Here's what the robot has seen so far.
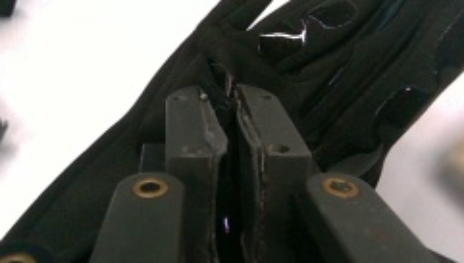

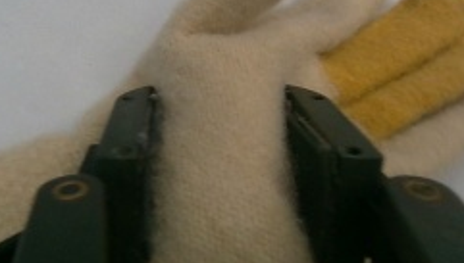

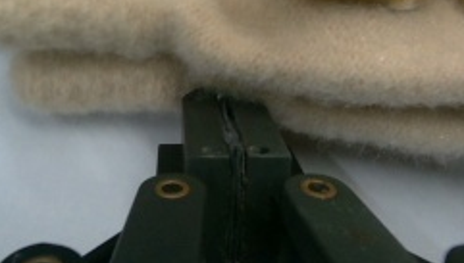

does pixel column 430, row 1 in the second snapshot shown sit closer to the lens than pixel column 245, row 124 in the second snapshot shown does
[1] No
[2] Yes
1
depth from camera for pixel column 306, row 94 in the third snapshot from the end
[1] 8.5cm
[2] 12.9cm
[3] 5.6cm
2
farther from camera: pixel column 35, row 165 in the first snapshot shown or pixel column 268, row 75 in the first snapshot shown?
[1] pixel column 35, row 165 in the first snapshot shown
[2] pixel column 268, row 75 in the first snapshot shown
1
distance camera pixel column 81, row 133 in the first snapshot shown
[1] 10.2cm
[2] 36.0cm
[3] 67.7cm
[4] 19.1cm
4
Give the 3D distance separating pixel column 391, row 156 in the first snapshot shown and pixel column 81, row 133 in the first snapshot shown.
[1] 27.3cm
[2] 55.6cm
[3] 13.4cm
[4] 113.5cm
3
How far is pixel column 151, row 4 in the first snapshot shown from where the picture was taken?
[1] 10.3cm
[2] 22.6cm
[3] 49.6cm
2
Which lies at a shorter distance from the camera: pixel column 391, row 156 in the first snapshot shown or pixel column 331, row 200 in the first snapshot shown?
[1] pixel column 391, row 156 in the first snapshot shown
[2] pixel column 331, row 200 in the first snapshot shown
2
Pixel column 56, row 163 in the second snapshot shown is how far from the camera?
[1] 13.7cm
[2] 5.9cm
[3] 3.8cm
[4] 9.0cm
4
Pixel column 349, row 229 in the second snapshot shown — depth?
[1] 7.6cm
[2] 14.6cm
1
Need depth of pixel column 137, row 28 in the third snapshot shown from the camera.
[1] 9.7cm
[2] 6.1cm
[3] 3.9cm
1
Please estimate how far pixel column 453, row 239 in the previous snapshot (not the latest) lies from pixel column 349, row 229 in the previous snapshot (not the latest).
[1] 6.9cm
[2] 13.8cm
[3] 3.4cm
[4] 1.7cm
4
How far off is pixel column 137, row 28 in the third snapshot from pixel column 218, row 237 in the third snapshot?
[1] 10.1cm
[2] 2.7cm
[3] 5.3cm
3
